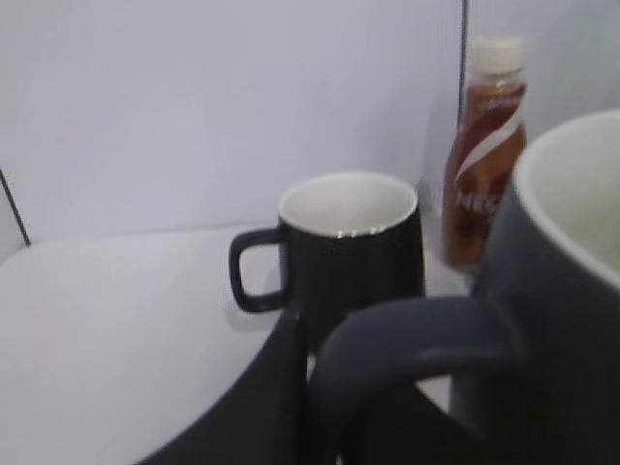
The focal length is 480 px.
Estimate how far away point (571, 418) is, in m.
0.07
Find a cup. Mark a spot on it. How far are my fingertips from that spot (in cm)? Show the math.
Where the fingertips would meet: pixel (320, 357), depth ≈ 12.0 cm
Cup: pixel (347, 234), depth ≈ 23.6 cm
Forward = object depth − fingertip depth = 23.6 − 12.0 = 11.6 cm
Right of the fingertips ≈ 1.6 cm
Down from the fingertips ≈ -2.6 cm
Total distance = √(forward² + right² + down²) = √(11.6² + 1.6² + (-2.6)²) = 12.0 cm
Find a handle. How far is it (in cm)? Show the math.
Pixel: (392, 344)
Opposite edges: (309, 393), (506, 312)
Apparent size = √((506 − 309)² + (393 − 312)²) = 213 px
Physical size ≈ 3.5 cm
Distance = focal length × physical size / apparent size = 480 × 3.5 / 213 = 7.9 cm
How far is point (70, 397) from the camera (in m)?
0.26
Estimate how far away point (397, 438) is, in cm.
6.7
